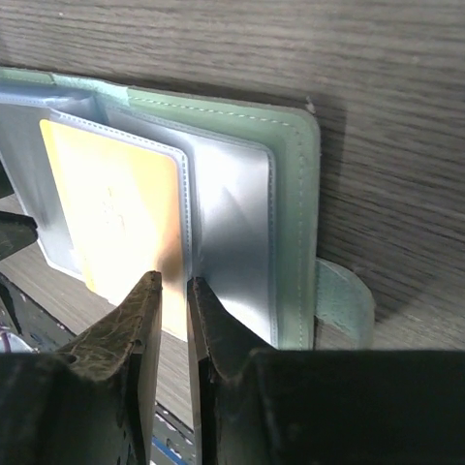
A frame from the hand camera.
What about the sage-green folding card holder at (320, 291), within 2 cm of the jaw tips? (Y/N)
N
